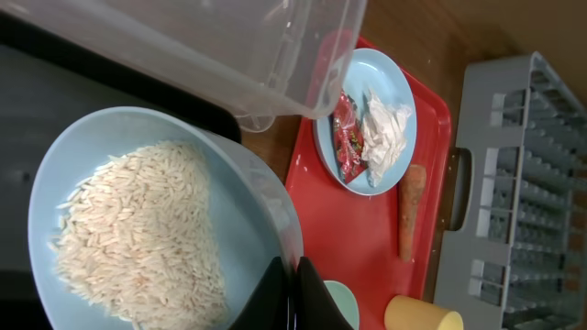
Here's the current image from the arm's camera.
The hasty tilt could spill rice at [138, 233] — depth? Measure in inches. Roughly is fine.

5 inches or so.

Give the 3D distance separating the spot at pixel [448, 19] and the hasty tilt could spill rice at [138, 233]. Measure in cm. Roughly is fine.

59 centimeters

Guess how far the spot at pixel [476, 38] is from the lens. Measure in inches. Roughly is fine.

The camera is 22 inches from the spot at pixel [476, 38].

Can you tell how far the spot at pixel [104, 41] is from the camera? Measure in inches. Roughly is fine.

Close to 7 inches.

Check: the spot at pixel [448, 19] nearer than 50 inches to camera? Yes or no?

Yes.

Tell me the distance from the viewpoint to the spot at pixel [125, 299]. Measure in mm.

It's roughly 117 millimeters from the lens.

